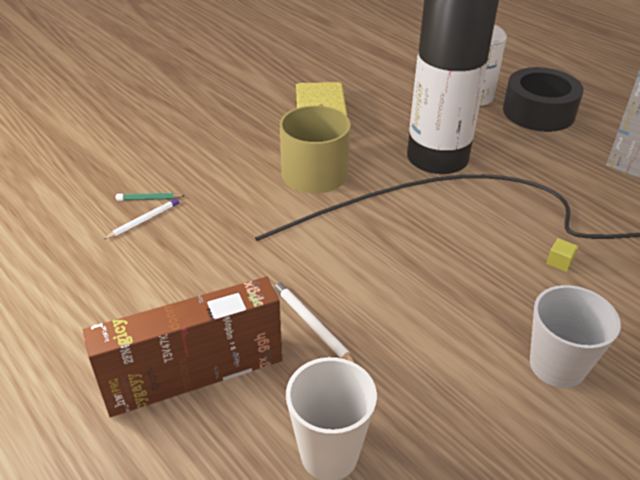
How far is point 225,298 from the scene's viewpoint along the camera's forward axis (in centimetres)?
63.3

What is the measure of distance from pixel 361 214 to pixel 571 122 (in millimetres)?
387

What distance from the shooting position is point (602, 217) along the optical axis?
868mm

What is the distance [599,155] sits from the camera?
3.184ft

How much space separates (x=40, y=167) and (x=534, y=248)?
0.66m

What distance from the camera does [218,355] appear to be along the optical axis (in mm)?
647

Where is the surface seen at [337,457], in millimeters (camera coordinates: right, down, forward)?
(14, 179, 561)

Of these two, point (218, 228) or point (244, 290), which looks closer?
point (244, 290)

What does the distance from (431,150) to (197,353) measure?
0.45m

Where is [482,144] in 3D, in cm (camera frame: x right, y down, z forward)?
(23.6, -13.9, 98.9)

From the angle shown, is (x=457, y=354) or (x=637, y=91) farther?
(x=637, y=91)

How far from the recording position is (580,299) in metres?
0.67

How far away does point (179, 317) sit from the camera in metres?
0.61

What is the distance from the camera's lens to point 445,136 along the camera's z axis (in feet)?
2.93

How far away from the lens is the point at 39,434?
2.063 ft

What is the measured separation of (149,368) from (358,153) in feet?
1.55

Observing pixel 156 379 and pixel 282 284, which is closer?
pixel 156 379

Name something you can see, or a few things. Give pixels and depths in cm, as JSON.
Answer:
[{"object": "pen", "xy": [313, 322], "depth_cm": 72.0}]
